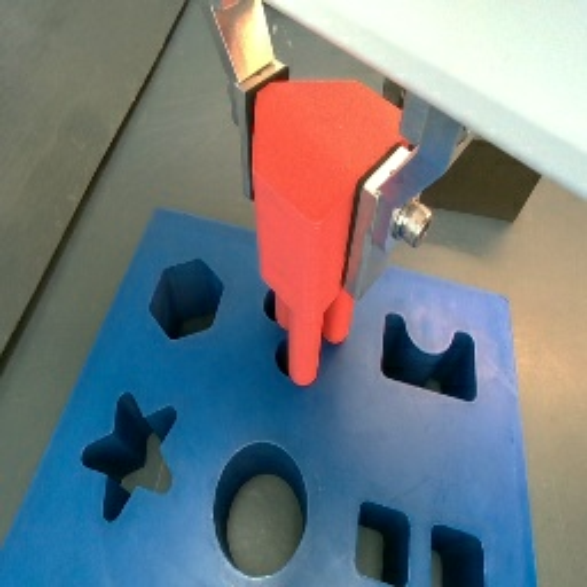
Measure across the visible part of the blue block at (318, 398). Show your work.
True size ≈ 23.0 cm
Opposite edges: (72, 398), (517, 398)
Size in pixels = 517 − 72 = 445 px
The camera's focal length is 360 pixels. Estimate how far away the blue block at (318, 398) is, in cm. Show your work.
Depth = focal length × true size / size in pixels = 360 × 23.0 / 445 = 18.6 cm
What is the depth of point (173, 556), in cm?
15.3
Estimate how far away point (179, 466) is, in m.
0.17
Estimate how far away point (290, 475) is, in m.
0.19
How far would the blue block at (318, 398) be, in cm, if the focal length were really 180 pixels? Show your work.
Depth = focal length × true size / size in pixels = 180 × 23.0 / 445 = 9.3 cm
